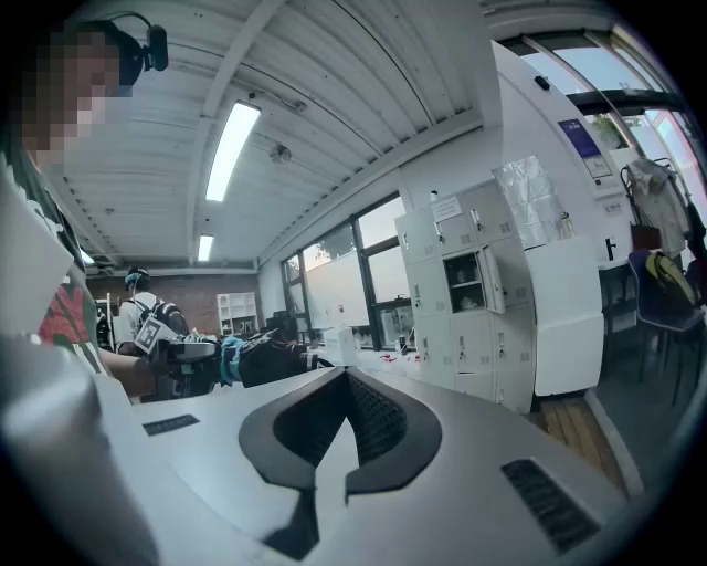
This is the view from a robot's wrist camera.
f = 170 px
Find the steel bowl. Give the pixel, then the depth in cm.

Steel bowl not found.

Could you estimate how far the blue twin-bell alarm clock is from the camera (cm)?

Not in this picture.

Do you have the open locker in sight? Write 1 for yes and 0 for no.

1

